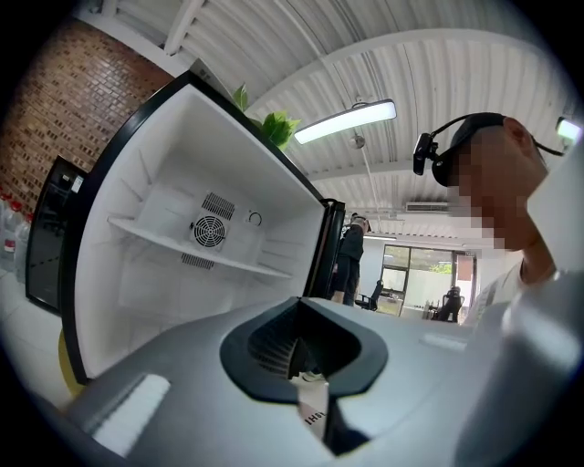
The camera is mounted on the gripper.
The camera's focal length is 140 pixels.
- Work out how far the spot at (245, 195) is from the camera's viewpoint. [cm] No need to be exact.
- about 38 centimeters
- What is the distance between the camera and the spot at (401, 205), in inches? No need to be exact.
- about 107 inches
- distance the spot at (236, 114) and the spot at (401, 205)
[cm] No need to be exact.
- about 363 centimeters
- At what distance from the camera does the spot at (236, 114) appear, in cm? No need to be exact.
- about 17 centimeters
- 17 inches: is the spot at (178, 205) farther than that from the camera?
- no
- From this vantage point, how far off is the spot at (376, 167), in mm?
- about 1964 millimeters
